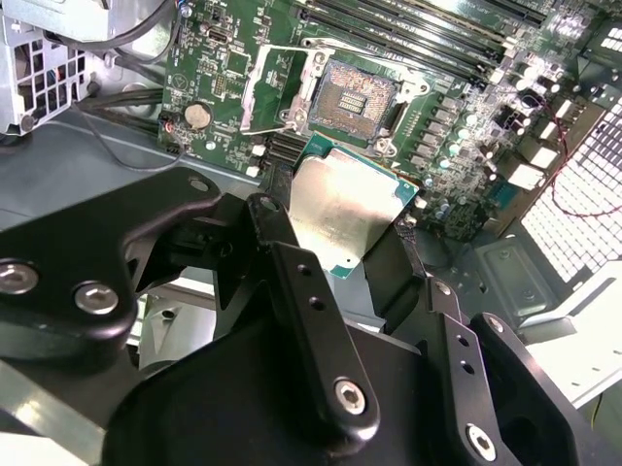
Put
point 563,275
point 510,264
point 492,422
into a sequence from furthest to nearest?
point 510,264 > point 563,275 > point 492,422

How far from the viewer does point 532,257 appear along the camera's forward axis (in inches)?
11.58

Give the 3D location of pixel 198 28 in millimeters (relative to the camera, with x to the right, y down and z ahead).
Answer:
(-80, -146, 275)

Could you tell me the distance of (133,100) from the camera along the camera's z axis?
1.036 ft

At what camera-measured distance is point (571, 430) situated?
8.3cm

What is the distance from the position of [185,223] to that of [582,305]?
0.25 m

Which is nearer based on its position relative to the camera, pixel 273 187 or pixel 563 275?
pixel 273 187

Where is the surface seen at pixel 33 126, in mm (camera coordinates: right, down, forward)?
(-185, -70, 255)

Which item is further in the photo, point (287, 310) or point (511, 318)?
point (511, 318)

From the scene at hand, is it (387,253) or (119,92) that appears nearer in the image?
(387,253)

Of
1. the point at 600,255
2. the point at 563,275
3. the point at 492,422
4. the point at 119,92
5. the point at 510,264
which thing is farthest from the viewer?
the point at 119,92

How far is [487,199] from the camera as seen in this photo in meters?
0.35

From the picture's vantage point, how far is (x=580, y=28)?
0.874ft

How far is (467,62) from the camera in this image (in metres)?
0.28

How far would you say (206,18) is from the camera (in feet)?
0.89

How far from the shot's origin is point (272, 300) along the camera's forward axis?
8.5 cm

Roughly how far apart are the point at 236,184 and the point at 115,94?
0.403ft

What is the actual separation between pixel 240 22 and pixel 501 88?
20.2cm

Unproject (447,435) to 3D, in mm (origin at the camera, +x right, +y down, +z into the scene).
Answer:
(25, 37, 68)

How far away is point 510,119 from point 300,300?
0.29 metres

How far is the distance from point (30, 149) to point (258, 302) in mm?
274

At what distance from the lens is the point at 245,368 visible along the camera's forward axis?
0.228 feet

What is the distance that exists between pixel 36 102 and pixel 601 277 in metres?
0.38
